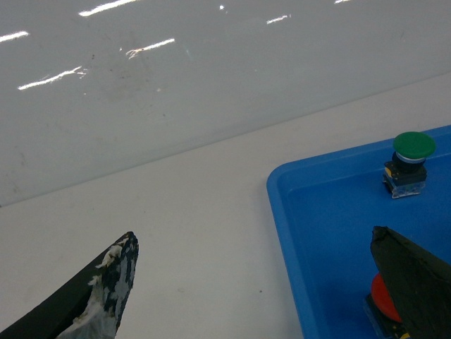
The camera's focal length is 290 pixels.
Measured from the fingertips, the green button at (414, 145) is 10.5 inches away.
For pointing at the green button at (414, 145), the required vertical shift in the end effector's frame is down.
